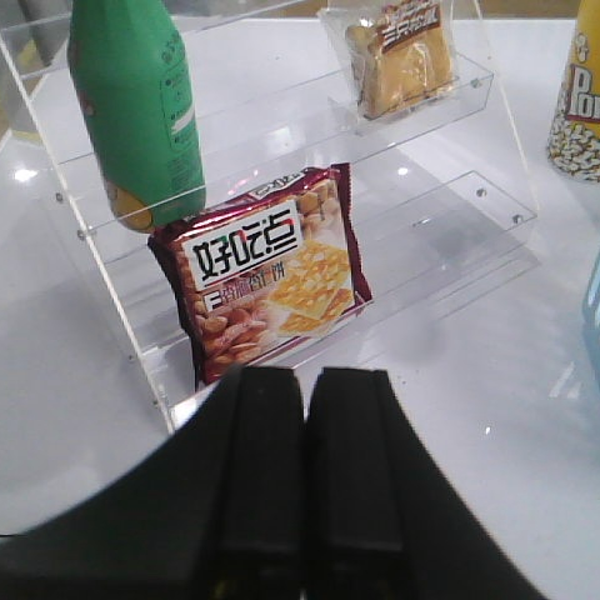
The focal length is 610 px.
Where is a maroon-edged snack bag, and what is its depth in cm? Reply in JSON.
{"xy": [264, 274], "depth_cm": 40.7}
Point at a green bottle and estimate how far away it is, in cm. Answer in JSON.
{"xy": [128, 68], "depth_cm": 33.1}
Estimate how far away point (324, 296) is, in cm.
44.4
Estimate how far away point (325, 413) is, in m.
0.10
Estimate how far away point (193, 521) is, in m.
0.07
